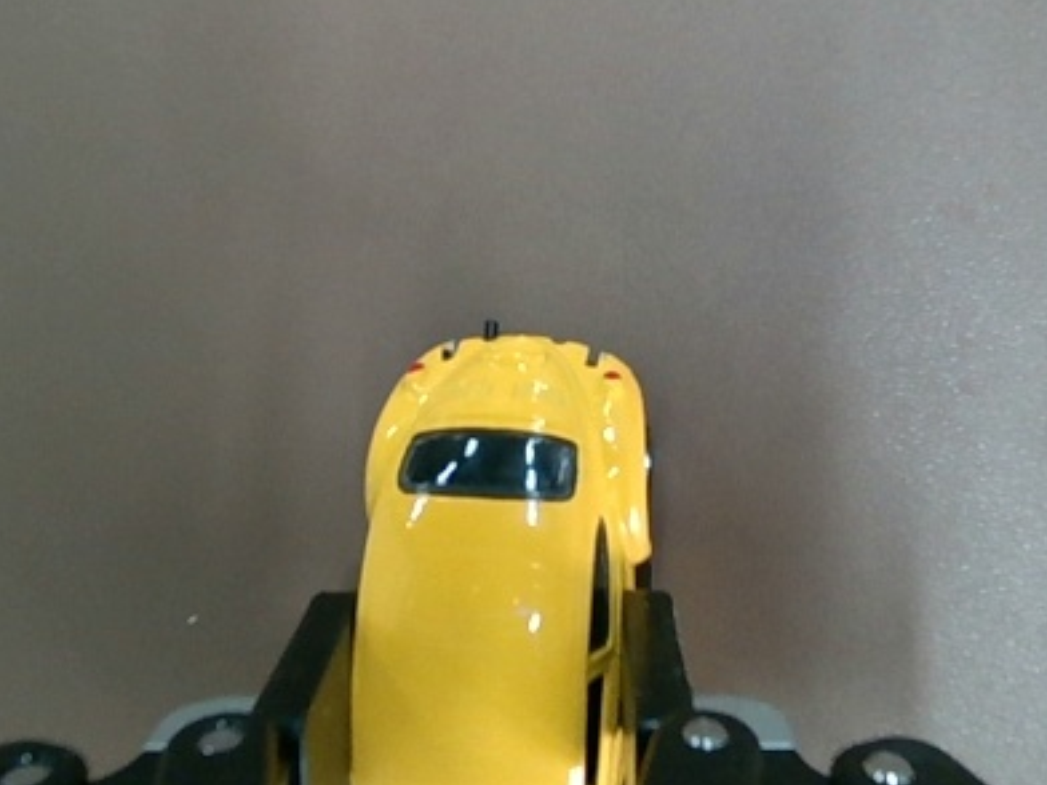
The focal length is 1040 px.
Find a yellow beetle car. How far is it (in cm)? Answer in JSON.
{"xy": [506, 460], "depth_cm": 14.3}
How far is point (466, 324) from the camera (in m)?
0.185
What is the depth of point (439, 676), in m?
0.136
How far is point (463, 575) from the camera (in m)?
0.139
